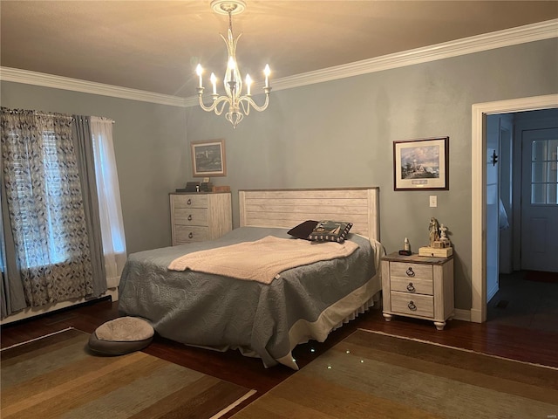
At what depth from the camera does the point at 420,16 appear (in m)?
3.02

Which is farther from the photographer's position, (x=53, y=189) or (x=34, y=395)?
(x=53, y=189)

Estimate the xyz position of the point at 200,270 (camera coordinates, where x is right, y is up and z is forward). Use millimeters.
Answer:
(-622, -477, 3309)

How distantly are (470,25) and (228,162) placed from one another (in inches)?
121

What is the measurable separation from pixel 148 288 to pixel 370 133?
2567mm

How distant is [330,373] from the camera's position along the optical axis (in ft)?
9.39

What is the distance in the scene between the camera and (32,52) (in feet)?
11.6

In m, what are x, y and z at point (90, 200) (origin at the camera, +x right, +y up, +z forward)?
(-2.06, 0.10, 4.59)

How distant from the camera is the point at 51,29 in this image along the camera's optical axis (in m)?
3.01

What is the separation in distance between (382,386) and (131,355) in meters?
1.92

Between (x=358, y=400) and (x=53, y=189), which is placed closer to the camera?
(x=358, y=400)

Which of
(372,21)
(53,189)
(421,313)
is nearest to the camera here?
(372,21)

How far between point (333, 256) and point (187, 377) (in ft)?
4.82

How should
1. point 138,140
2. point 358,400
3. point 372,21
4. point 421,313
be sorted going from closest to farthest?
point 358,400 → point 372,21 → point 421,313 → point 138,140

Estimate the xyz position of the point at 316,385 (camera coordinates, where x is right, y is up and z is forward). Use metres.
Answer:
(0.24, -1.13, 2.71)

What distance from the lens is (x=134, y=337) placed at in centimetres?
338

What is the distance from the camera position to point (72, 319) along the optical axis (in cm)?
423

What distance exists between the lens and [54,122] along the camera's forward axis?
4312mm

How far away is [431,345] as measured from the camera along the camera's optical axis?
10.7 feet

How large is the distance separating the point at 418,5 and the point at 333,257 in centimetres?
196

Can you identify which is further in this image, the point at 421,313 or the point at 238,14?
the point at 421,313

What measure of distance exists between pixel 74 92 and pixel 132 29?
188cm

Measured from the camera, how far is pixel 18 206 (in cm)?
403
